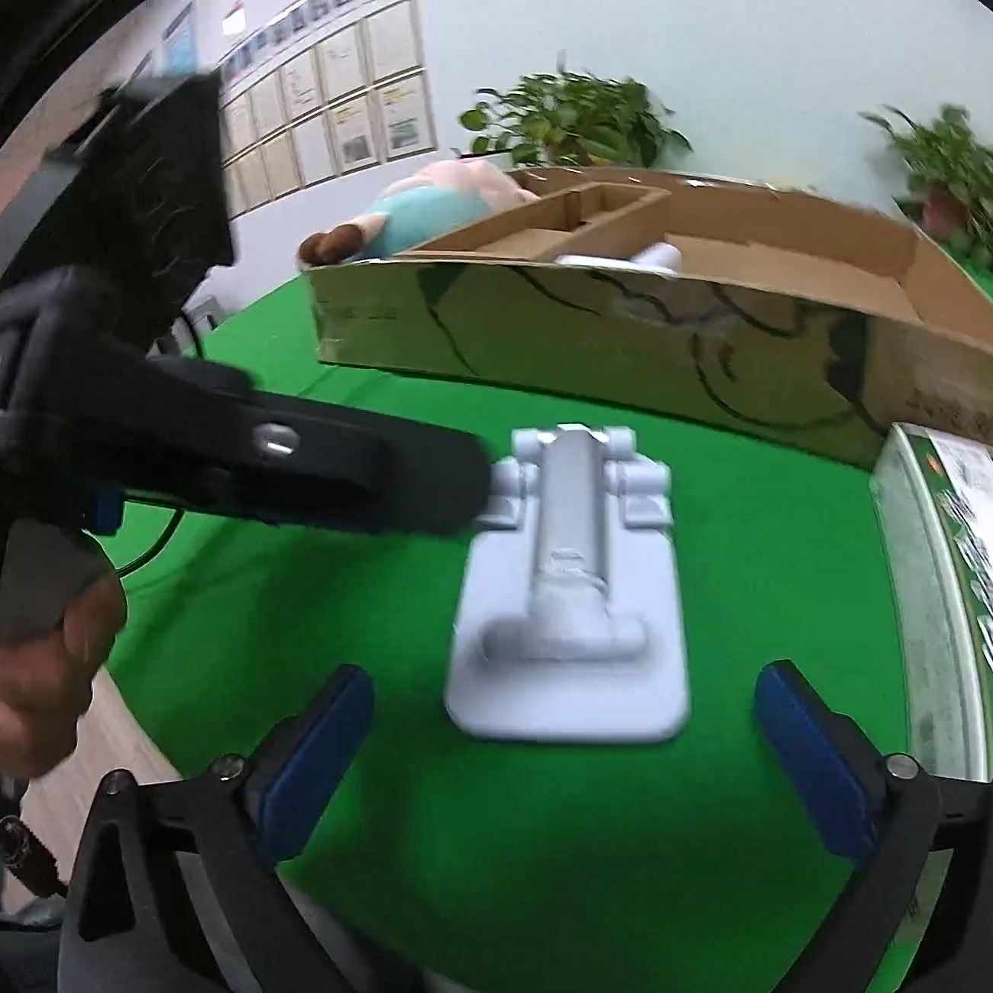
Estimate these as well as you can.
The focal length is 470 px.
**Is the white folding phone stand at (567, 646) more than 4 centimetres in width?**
Yes

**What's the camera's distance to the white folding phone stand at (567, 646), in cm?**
Roughly 12.2 centimetres

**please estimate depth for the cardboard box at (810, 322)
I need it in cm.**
Roughly 13.4 centimetres

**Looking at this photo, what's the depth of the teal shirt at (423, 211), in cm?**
Roughly 22.2 centimetres

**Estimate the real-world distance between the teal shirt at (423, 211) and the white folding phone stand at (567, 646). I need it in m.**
Roughly 0.255 metres

